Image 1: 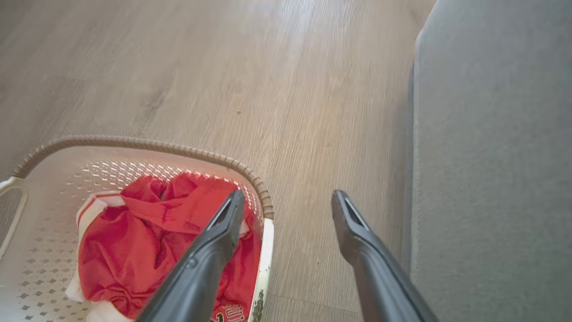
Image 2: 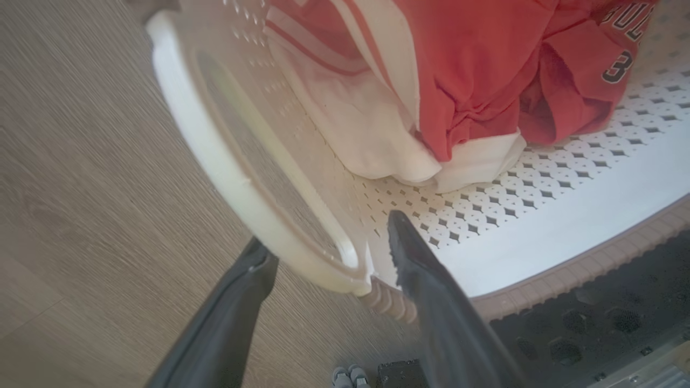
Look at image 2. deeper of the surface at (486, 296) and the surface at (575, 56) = the surface at (575, 56)
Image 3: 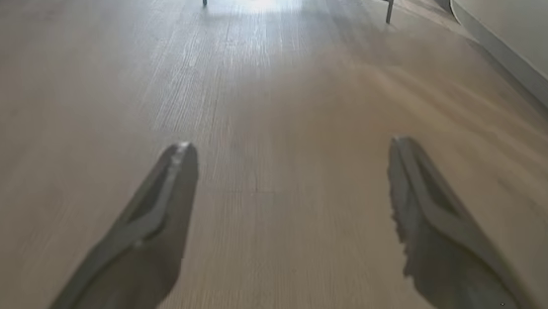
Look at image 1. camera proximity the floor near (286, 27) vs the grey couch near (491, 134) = the grey couch
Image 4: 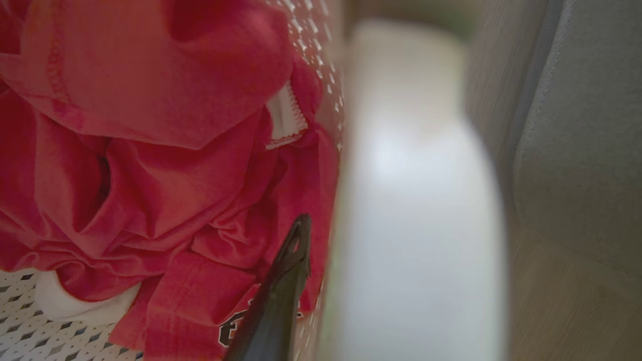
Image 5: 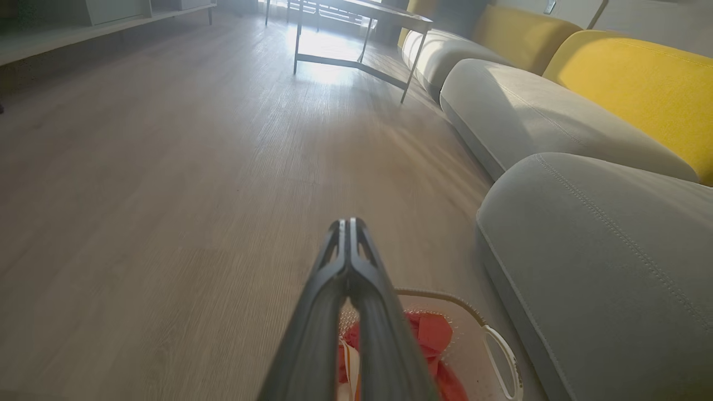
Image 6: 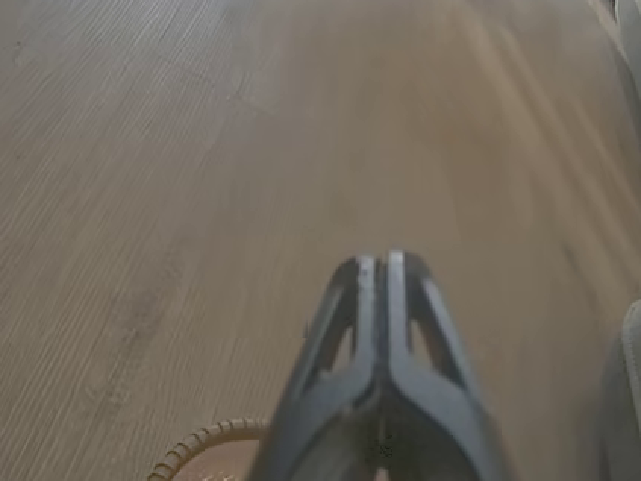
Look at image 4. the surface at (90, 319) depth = 0.177 m
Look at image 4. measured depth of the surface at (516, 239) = 0.235 m
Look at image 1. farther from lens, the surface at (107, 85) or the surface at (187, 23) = the surface at (187, 23)
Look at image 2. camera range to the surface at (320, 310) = 0.310 m
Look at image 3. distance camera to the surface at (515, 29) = 1.260 m
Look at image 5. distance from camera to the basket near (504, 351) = 0.405 m
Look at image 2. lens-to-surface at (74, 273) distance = 0.260 m
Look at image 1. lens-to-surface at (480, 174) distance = 0.172 m
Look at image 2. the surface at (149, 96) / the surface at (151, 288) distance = 0.199 m
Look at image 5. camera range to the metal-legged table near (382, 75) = 1.754 m
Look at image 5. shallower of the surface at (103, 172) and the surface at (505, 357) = the surface at (505, 357)
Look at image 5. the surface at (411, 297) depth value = 0.471 m
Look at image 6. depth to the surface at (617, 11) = 1.634 m
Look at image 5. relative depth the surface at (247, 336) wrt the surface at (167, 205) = -0.209 m
